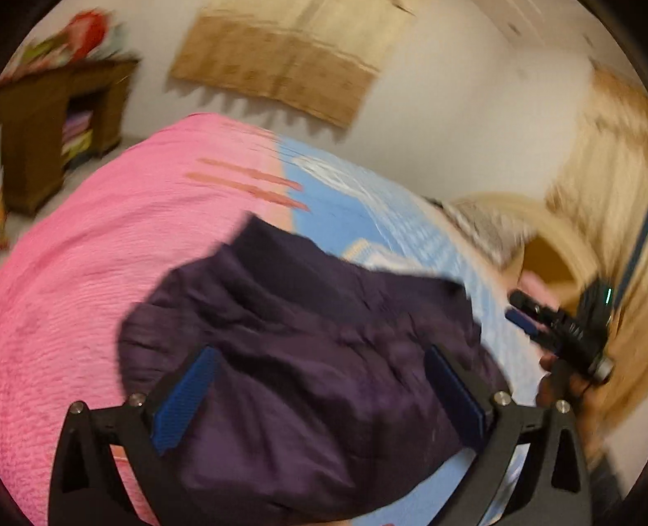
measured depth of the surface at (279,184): 0.5 m
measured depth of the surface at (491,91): 1.6 m
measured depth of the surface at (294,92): 1.5 m
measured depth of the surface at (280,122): 1.7 m
